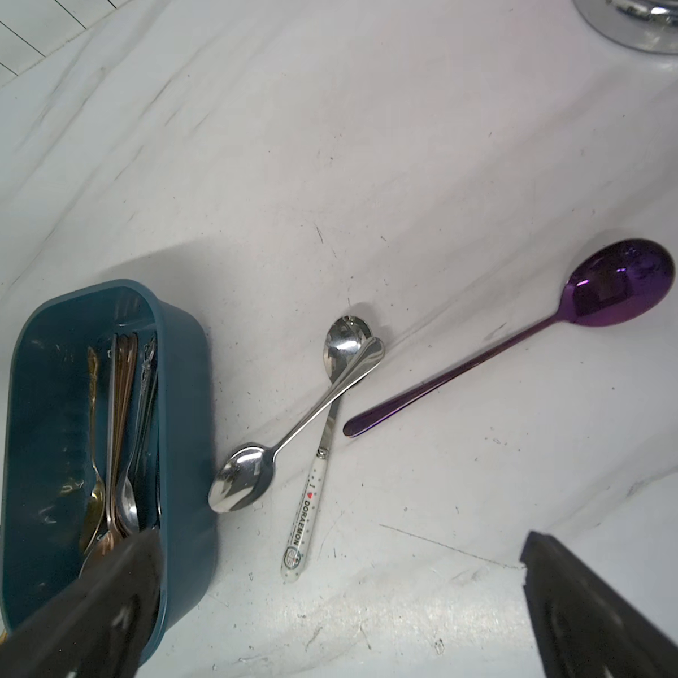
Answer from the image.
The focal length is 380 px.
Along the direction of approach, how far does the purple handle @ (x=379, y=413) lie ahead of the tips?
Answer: 151 millimetres.
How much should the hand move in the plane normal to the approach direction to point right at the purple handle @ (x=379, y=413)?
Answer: 26 millimetres to the right, 72 millimetres down.
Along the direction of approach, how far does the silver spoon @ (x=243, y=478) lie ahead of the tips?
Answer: 139 millimetres.
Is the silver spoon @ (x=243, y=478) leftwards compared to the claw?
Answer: Yes.
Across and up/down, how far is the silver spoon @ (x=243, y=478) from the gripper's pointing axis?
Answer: 70 millimetres to the left, 117 millimetres down.
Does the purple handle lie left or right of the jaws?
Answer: Right.
